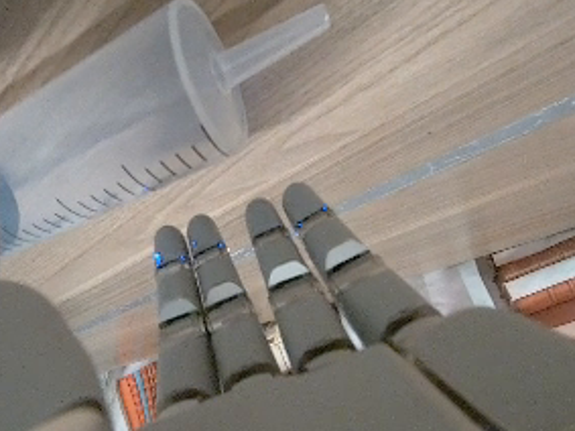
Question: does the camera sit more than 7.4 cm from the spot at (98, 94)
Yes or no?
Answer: Yes.

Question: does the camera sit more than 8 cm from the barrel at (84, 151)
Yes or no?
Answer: Yes.

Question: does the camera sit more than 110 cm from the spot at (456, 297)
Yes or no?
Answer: No.

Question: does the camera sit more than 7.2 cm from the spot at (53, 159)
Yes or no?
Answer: Yes.

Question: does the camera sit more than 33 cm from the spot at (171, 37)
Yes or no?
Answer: No.

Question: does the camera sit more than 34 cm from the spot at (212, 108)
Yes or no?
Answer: No.

